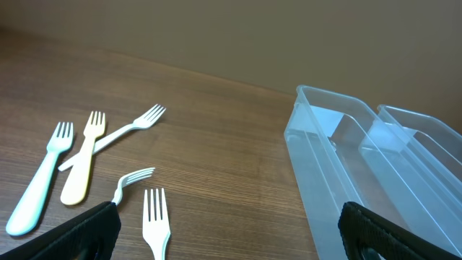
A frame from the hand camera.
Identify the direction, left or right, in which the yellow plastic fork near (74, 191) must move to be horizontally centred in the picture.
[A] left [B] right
[B] right
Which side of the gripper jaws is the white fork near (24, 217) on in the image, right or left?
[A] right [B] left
[B] left
